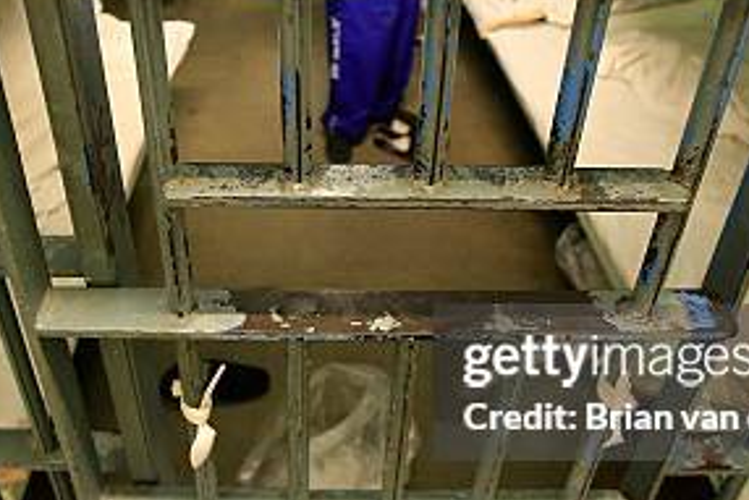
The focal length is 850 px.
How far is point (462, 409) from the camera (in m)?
1.082
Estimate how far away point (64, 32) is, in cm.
85.9
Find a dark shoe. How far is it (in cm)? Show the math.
Pixel: (231, 383)
Endpoints: (161, 380), (271, 383)
Size in pixels = √((271 - 161)² + (383 - 380)²) = 110 px
True size ≈ 23.9 cm
Distance from the camera = focal length · true size / size in pixels = 850 · 23.9 / 110 = 184.7 cm
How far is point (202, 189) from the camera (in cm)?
89.2
